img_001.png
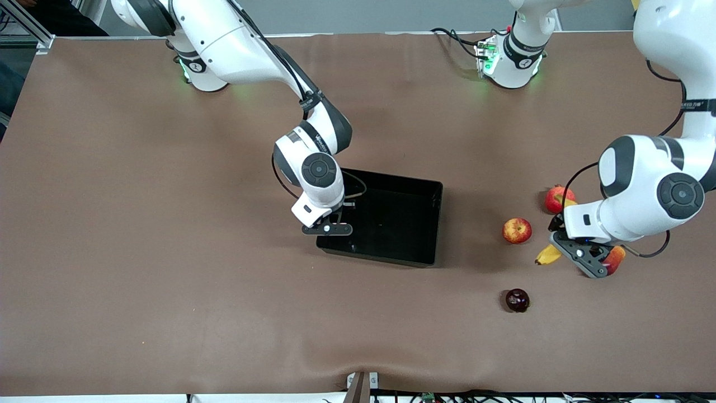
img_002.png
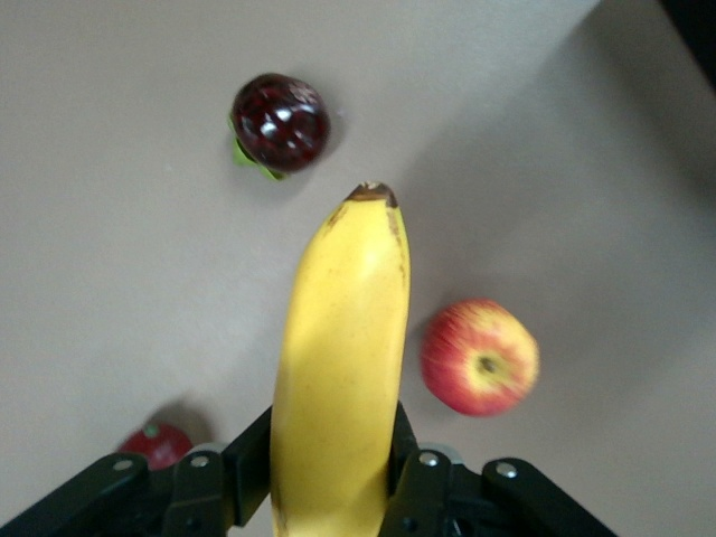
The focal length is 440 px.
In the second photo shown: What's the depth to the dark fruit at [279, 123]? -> About 0.253 m.
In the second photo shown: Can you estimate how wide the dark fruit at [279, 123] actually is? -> Somewhere near 0.059 m.
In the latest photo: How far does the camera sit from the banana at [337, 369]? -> It's about 0.120 m away.
